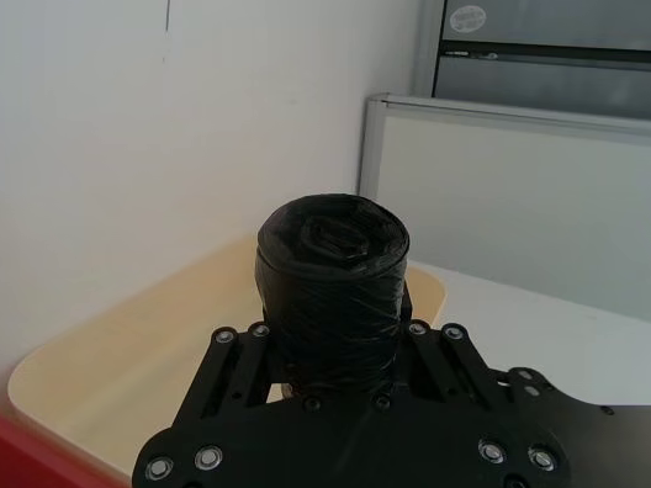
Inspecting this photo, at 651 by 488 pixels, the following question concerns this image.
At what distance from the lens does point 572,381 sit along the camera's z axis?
0.55 metres

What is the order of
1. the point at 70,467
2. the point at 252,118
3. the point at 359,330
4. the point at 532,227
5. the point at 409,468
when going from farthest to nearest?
the point at 532,227, the point at 252,118, the point at 70,467, the point at 359,330, the point at 409,468

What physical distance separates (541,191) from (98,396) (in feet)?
2.31

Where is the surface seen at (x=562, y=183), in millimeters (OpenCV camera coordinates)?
(381, -98, 781)

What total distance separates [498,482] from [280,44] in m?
0.57

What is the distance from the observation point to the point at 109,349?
0.42 metres

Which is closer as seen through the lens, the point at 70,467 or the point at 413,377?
the point at 413,377

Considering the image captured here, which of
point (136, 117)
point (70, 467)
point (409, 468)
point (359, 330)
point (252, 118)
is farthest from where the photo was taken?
point (252, 118)

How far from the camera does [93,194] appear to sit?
386 millimetres

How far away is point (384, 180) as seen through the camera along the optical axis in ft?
2.94

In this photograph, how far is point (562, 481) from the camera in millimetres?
99

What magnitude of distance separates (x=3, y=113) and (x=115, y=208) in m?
0.12

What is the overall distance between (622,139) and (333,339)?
73.8 cm

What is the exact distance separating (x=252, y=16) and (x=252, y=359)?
0.47 m

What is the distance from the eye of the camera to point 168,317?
496 millimetres

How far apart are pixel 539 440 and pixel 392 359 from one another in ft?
0.17

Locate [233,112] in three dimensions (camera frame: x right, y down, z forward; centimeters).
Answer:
(-10.1, -14.4, 53.3)

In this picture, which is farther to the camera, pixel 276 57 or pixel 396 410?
pixel 276 57

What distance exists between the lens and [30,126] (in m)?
0.32

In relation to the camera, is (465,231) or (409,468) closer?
(409,468)

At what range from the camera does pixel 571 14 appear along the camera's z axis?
939 millimetres

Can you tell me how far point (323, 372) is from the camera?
0.15 metres

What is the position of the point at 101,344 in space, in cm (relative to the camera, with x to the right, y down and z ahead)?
(-19.6, 8.8, 41.9)
